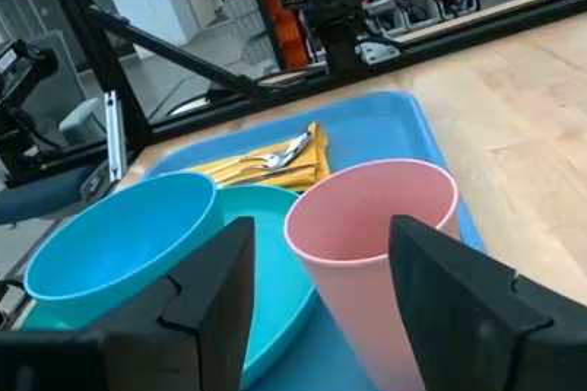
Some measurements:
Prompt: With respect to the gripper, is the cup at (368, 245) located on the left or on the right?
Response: Right.

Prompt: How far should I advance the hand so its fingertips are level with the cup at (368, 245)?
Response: 12.1cm.

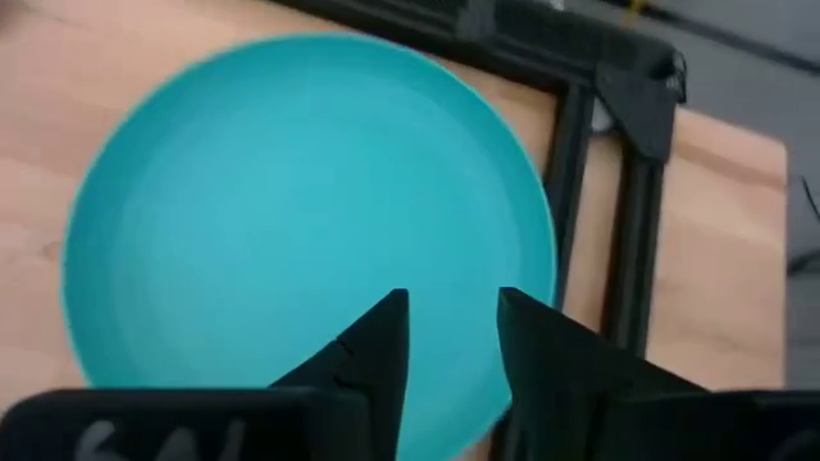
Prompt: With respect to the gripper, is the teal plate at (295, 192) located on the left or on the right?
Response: Left.

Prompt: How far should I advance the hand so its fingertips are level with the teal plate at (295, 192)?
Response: 14.2cm.

